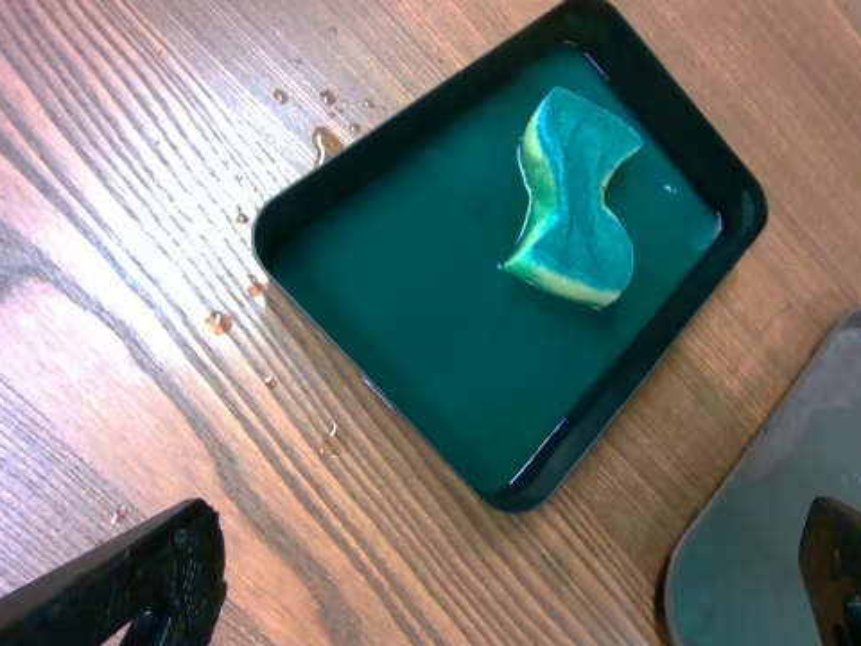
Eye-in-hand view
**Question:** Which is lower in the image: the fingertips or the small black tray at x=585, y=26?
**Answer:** The fingertips

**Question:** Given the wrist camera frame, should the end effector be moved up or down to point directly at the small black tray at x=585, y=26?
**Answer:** Up

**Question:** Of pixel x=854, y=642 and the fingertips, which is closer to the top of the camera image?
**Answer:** The fingertips

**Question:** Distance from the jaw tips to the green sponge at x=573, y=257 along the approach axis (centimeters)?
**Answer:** ~23.1 centimeters

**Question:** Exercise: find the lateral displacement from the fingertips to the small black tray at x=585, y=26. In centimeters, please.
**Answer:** Right 4.5 centimeters

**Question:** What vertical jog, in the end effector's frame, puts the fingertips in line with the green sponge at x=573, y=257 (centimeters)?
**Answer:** Down 3.5 centimeters

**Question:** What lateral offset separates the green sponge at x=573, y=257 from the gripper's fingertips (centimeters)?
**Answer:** Right 3.2 centimeters

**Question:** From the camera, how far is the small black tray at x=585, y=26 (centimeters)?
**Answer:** ~36.2 centimeters

